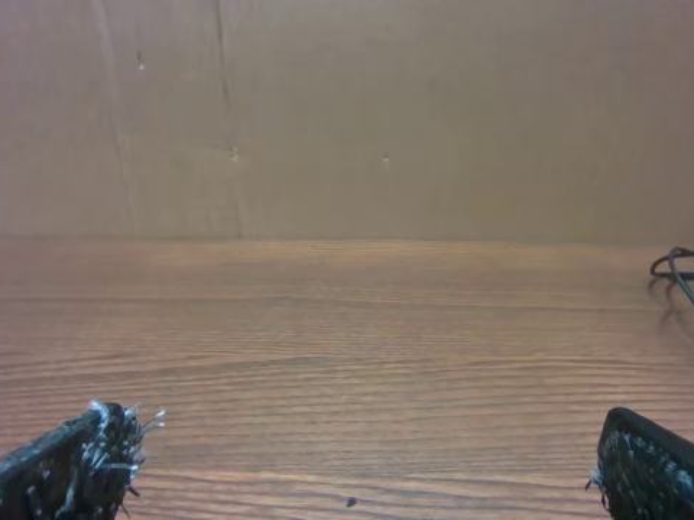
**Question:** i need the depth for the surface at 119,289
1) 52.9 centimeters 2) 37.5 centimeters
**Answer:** 1

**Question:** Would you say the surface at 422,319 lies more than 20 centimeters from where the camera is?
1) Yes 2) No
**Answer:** 1

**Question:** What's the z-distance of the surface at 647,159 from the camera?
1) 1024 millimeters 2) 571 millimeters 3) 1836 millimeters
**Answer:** 2

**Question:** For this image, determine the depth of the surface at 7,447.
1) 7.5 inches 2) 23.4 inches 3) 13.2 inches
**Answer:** 3

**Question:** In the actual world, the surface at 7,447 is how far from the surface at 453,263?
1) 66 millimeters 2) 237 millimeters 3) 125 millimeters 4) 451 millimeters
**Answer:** 4

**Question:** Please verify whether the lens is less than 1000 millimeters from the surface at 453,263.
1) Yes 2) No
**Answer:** 1

